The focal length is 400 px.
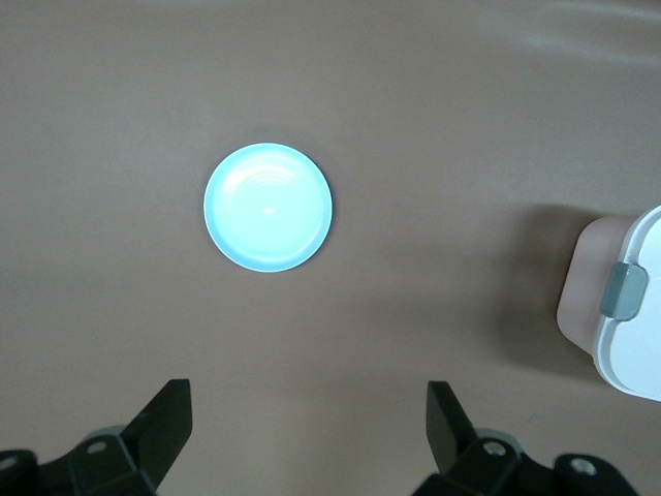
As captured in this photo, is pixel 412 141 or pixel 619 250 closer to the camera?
pixel 619 250

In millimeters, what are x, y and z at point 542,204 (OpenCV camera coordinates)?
(313, -72, 597)

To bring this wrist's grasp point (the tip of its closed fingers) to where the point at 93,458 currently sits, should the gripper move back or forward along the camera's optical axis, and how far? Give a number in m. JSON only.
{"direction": "back", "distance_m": 0.064}

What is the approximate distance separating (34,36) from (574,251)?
84.0cm

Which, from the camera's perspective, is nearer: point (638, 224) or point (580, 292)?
point (638, 224)

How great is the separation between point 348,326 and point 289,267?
130mm

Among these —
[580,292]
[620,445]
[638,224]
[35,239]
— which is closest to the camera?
[638,224]

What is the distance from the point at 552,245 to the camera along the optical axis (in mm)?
604

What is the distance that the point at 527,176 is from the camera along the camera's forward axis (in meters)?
0.592

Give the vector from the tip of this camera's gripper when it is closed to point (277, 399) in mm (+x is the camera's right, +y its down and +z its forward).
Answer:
(-79, 171, 469)

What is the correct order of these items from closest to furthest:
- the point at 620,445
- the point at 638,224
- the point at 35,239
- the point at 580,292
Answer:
the point at 638,224, the point at 580,292, the point at 35,239, the point at 620,445

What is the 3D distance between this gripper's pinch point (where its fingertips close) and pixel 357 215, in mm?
452

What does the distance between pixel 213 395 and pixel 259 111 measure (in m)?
0.443

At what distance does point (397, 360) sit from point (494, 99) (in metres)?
0.415

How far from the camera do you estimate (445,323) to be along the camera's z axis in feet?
2.030

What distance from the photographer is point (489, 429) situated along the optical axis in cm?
64.1

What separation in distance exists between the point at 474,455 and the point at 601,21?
2.266 ft

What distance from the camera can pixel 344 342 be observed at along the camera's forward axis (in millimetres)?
622

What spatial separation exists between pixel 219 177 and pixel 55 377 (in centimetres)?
41.5

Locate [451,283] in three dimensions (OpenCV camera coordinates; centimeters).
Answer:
(18.0, 4.8, 61.1)

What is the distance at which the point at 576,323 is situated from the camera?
1.786ft

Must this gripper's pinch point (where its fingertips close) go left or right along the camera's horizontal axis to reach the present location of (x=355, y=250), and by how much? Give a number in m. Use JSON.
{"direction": "right", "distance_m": 0.043}

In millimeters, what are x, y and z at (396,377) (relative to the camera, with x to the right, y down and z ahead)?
(98, 197, 629)

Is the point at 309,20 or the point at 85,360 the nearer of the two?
the point at 309,20

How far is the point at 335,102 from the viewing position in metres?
0.578

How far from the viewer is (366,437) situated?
64.2cm

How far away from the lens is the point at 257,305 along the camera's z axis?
0.615 meters
